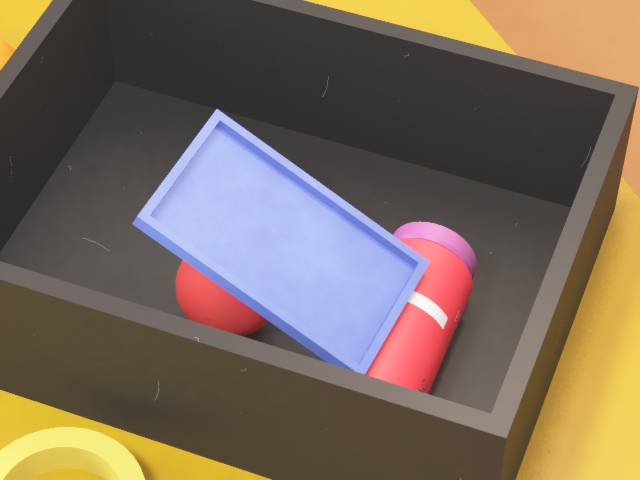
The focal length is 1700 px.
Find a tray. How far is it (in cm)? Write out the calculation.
Position in the image: (283, 244)
Opposite edges: (174, 166), (393, 323)
Apparent size = sqrt((393 - 174)^2 + (323 - 166)^2) = 269 px
Real size ≈ 16.5 cm
Distance = focal length * real size / apparent size = 1700 * 16.5 / 269 = 104.3 cm
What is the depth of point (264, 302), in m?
1.014
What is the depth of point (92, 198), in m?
1.213
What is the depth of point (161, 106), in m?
1.275
